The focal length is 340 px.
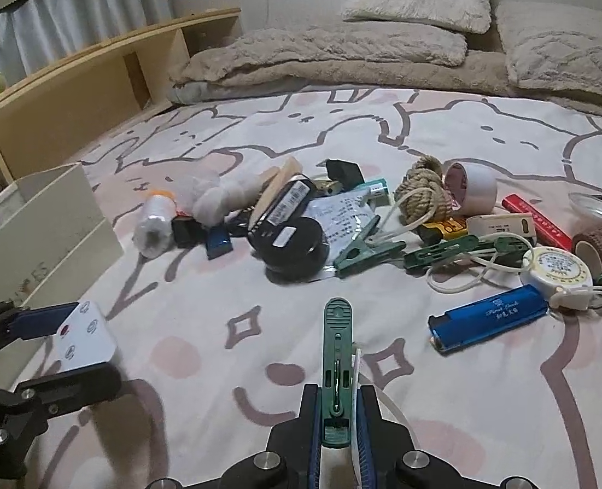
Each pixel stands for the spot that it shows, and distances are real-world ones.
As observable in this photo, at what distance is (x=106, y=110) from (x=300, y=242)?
45.27 inches

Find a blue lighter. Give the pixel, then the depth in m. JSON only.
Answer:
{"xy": [489, 315], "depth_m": 0.163}

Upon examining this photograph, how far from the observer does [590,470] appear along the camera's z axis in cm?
8.2

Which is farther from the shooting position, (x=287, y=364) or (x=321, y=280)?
(x=321, y=280)

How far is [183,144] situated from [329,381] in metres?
0.629

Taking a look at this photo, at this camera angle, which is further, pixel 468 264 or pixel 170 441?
pixel 468 264

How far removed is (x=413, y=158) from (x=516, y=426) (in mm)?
304

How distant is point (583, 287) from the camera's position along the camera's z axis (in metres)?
0.150

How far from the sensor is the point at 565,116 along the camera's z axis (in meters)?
0.411

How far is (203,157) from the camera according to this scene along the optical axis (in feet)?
1.771

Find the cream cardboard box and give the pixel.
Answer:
(35, 227)

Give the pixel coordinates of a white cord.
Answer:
(359, 371)

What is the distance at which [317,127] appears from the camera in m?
0.511

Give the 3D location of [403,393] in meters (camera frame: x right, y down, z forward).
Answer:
(0.049, 0.071, 0.146)

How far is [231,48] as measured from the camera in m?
0.833

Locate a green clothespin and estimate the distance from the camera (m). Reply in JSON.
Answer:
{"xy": [337, 343], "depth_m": 0.118}

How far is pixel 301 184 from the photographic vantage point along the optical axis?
293mm

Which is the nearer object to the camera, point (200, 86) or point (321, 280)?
point (321, 280)

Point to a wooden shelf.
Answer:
(79,91)

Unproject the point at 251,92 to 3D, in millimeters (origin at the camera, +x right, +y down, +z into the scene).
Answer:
(-137, -405, 825)

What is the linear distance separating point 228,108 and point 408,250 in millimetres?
661

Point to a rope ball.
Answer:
[426,199]

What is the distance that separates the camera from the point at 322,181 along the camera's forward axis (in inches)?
12.35
